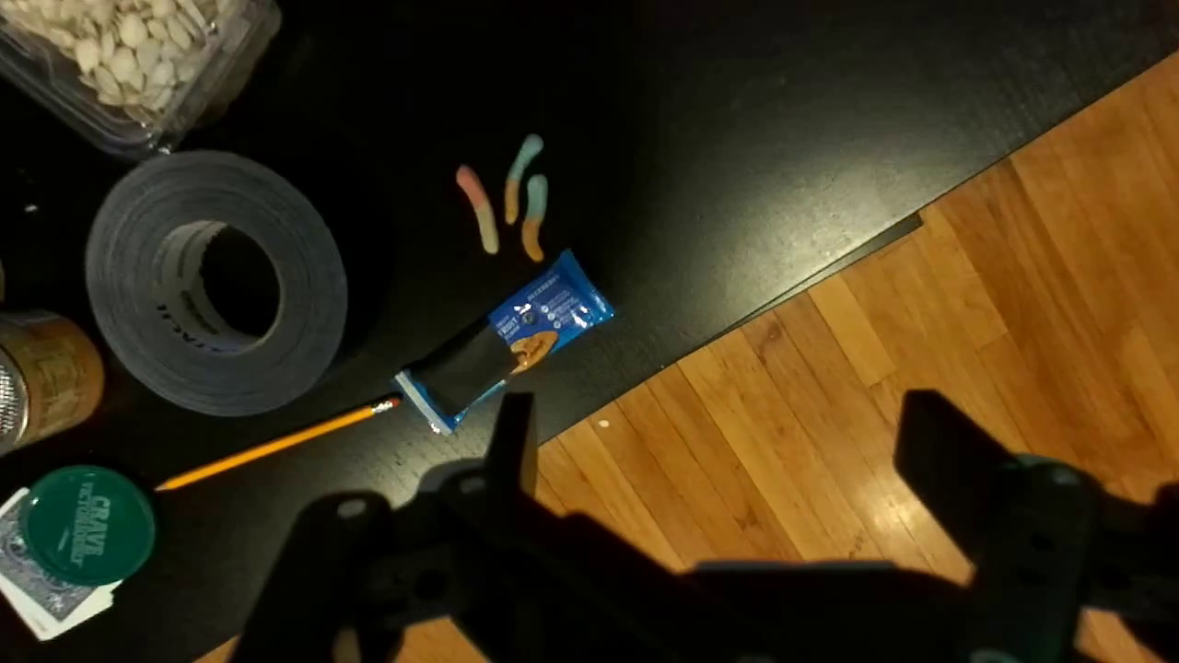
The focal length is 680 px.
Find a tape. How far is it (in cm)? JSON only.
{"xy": [309, 295], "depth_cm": 39.0}
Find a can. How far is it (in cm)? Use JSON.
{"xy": [55, 378], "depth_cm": 40.9}
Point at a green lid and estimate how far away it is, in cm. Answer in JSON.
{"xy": [87, 525], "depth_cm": 46.3}
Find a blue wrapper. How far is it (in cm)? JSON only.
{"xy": [553, 308], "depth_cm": 41.4}
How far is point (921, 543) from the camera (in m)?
1.240
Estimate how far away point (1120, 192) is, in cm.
110.2
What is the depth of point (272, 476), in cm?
46.6
